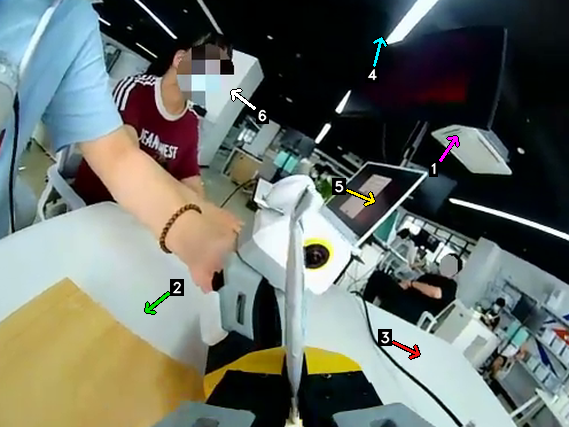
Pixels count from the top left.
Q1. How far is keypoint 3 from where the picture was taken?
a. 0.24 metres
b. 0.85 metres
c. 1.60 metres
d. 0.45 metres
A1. d. 0.45 metres

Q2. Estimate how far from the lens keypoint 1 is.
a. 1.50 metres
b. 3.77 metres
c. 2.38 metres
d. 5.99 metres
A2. c. 2.38 metres

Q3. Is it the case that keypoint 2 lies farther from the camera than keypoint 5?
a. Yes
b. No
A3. b. No

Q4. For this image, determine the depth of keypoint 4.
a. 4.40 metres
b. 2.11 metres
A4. b. 2.11 metres

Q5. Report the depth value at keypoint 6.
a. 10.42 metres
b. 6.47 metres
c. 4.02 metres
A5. c. 4.02 metres

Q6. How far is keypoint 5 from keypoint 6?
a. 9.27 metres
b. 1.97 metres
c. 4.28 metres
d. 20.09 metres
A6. c. 4.28 metres

